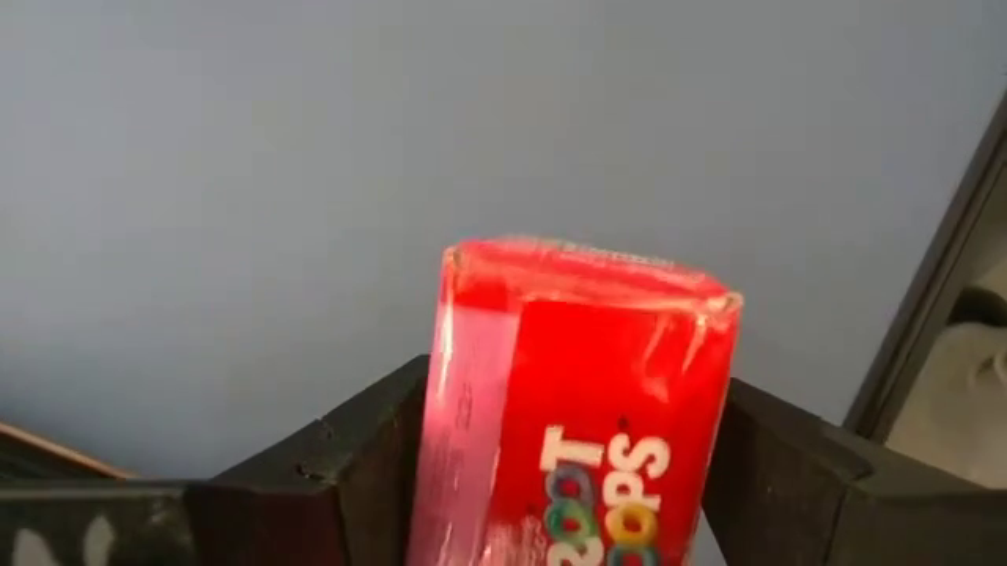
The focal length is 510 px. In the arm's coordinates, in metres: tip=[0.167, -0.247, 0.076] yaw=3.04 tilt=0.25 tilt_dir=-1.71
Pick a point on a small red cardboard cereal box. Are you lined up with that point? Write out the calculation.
Small red cardboard cereal box: pixel (586, 335)
Going straight down, the gripper lands at: (555, 376)
Error right in the picture ≈ 0.000 m
Error up in the picture ≈ 0.017 m
Picture right, in the arm's axes = (cos(yaw), sin(yaw)) = (cos(3.04), sin(3.04)) = (-0.995, 0.101)
Picture up, in the arm's axes = (-sin(yaw), cos(yaw)) = (-0.101, -0.995)
Move = error right · picture right + error up · picture up = 0.000 · (-0.995, 0.101) + 0.017 · (-0.101, -0.995) = (-0.002, -0.017) m
Goal = tip + move = (0.167, -0.247) + (-0.002, -0.017) = (0.165, -0.264) m
Distance to move = √((-0.002)² + (-0.017)²) = 0.017 m
Lined up (within 0.02 m)? 0.017 < 0.02, so yes
